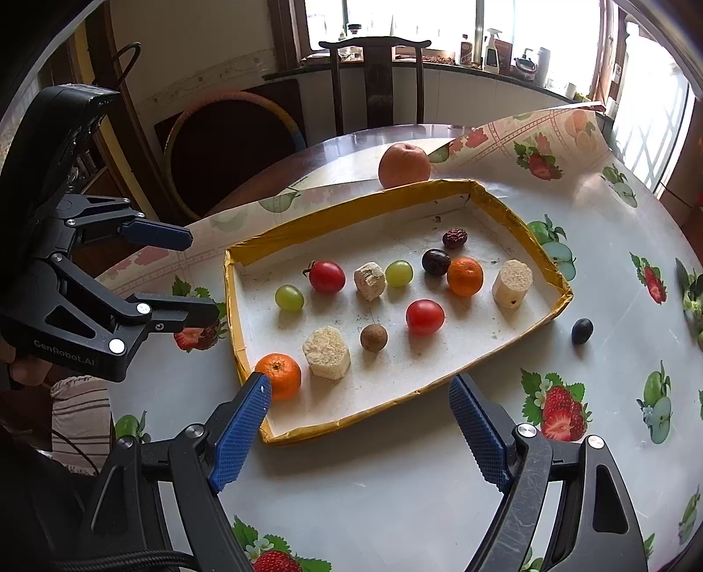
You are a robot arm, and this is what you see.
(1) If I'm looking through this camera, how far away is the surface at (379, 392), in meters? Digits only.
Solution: 0.201
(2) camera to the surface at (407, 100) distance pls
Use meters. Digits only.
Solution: 0.951
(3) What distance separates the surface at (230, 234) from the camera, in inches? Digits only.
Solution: 10.9
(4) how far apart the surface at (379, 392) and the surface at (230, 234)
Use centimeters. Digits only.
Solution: 23.0
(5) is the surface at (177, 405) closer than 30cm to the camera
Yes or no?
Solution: Yes.
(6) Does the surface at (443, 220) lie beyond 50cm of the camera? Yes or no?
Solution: No.
